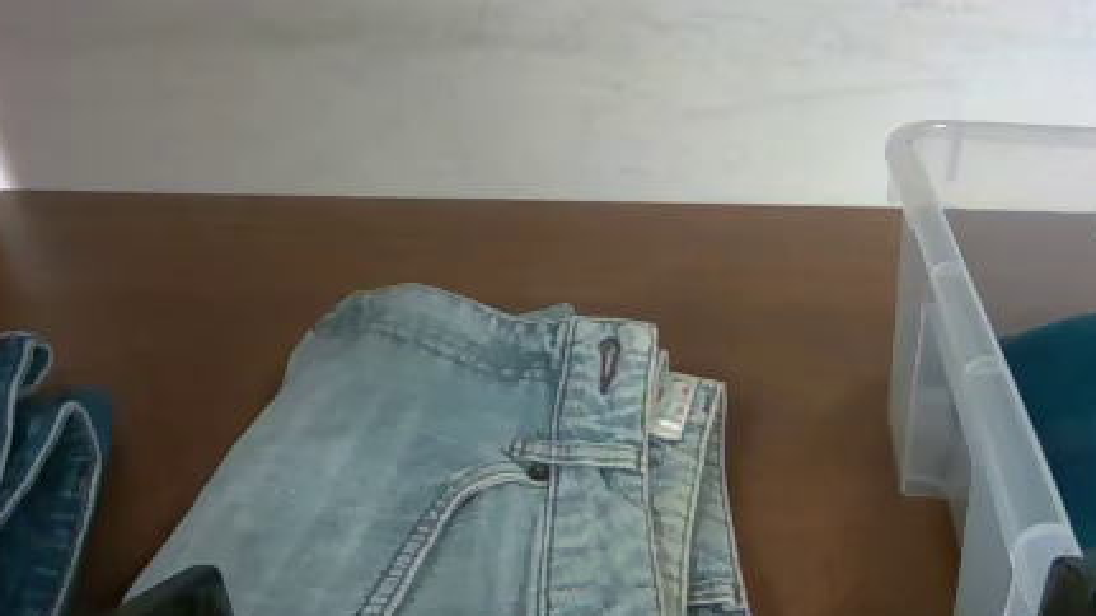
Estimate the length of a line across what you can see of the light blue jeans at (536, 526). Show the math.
Real size ≈ 19.7 cm
Endpoints: (179, 526), (731, 526)
Size in the image = 731 - 179 = 552 px
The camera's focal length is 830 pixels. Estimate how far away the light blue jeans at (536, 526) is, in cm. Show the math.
Distance from the camera = focal length * real size / size in the image = 830 * 19.7 / 552 = 29.6 cm
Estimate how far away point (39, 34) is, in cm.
60.4
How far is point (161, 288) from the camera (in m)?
0.52
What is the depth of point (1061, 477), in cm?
26.9
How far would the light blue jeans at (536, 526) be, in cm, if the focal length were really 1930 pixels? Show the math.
Distance from the camera = focal length * real size / size in the image = 1930 * 19.7 / 552 = 68.9 cm
